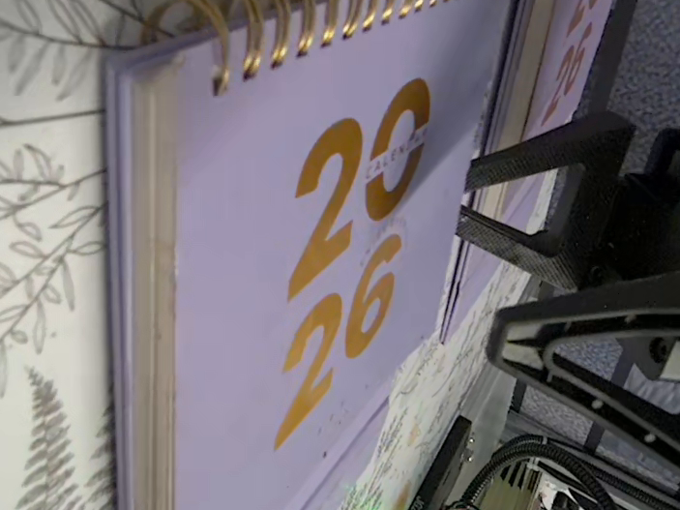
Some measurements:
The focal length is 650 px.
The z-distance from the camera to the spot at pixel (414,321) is 29.3 centimetres.
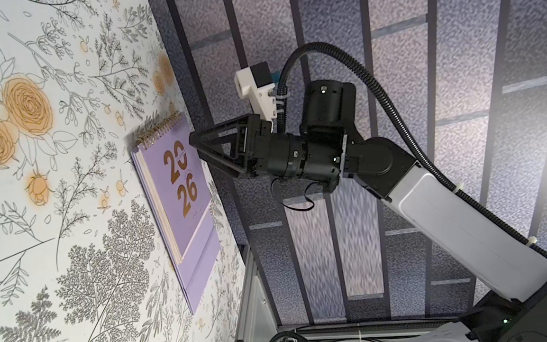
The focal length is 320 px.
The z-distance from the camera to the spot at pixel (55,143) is 22.5 centimetres.
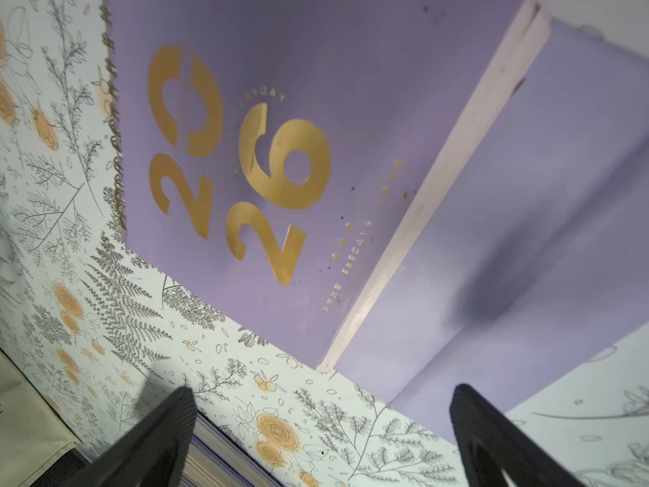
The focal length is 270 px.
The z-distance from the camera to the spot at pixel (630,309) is 9.1 centimetres.
